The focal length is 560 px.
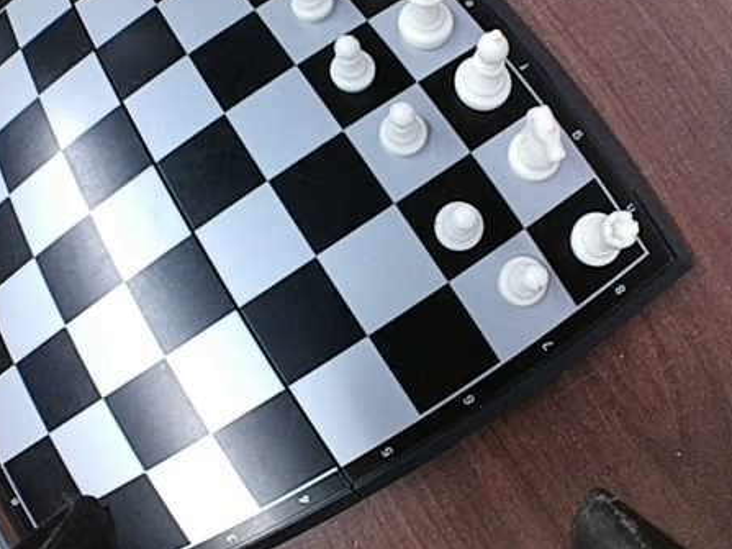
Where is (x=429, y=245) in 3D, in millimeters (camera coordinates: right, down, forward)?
(21, -10, 182)

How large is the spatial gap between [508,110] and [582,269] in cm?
6.0

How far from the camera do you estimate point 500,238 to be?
0.593 feet

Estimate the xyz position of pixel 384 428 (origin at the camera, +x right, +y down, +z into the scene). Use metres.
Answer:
(0.006, 0.051, 0.180)

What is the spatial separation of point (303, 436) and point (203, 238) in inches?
3.00

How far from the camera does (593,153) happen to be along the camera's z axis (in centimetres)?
18.0

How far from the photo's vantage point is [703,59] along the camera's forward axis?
19.6 cm

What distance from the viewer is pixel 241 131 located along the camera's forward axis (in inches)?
7.50

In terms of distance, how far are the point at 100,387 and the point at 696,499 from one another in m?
0.234

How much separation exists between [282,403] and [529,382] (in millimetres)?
82

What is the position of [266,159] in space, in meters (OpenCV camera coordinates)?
(-0.035, -0.040, 0.189)

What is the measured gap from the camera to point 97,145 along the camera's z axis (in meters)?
0.195

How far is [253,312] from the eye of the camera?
185mm

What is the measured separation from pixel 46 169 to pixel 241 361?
0.370 feet

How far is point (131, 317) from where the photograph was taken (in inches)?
7.41

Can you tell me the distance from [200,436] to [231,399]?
0.018m

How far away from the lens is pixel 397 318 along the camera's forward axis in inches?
7.15

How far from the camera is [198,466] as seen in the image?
0.600 ft
